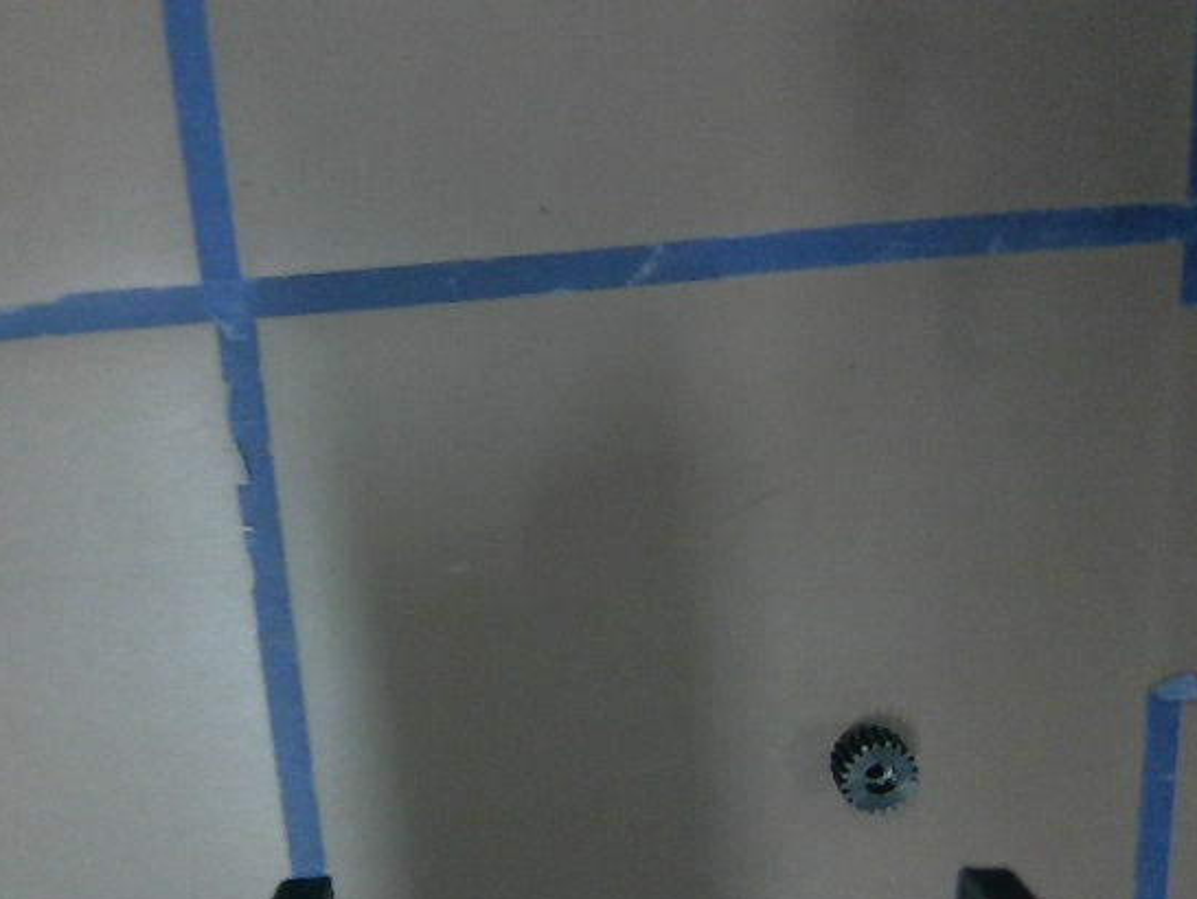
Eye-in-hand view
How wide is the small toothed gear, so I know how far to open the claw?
0.022 metres
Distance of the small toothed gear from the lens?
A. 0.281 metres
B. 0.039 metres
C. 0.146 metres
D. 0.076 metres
A
